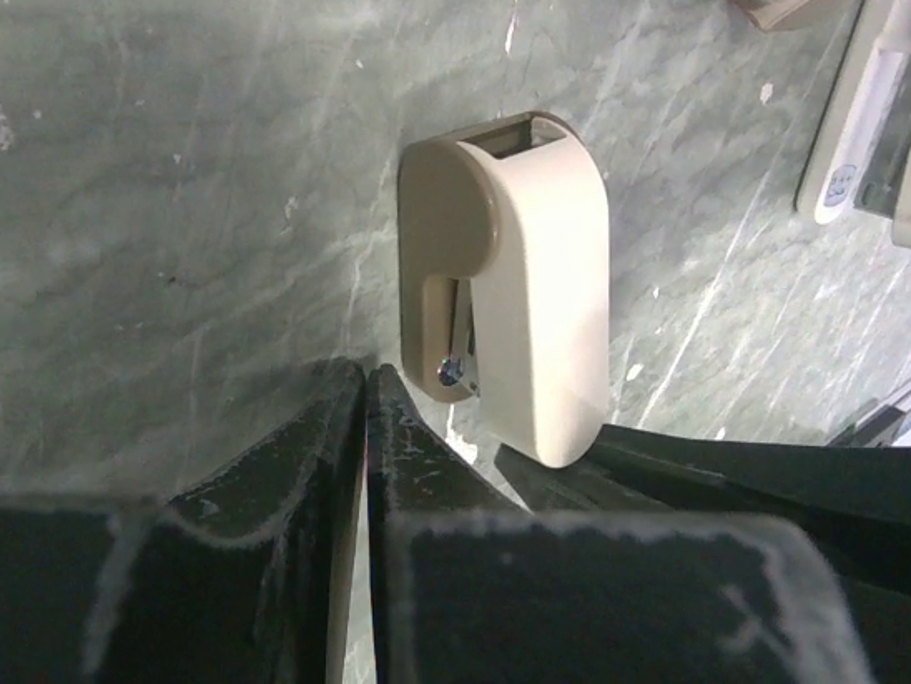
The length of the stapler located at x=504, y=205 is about 2.4 inches.
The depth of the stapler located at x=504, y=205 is 4.7 inches.
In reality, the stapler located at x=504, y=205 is 1.6 inches wide.
